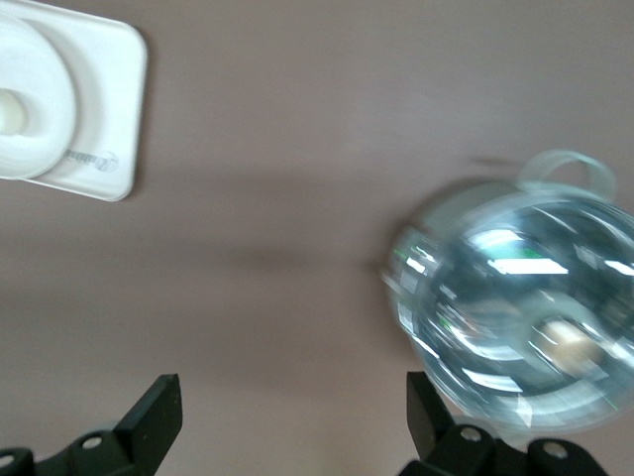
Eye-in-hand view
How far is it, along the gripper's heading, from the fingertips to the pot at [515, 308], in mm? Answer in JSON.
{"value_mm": 185}
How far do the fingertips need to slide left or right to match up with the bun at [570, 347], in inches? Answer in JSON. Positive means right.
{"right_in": 8.7}
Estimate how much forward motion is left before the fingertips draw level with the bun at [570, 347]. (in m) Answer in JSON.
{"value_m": 0.147}
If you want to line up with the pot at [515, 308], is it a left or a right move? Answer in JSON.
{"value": "right"}
